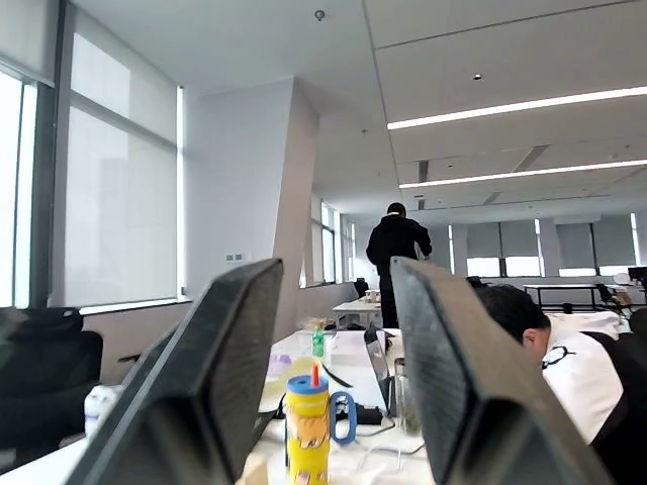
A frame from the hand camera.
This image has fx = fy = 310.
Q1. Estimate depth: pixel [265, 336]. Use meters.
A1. Approx. 0.08 meters

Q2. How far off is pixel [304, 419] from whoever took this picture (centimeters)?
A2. Approx. 56 centimeters

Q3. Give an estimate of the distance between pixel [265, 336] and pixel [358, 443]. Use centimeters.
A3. Approx. 80 centimeters

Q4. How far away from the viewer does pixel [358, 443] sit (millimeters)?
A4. Approx. 752 millimeters

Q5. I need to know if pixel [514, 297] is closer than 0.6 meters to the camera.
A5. No

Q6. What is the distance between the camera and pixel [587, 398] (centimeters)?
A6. Approx. 66 centimeters

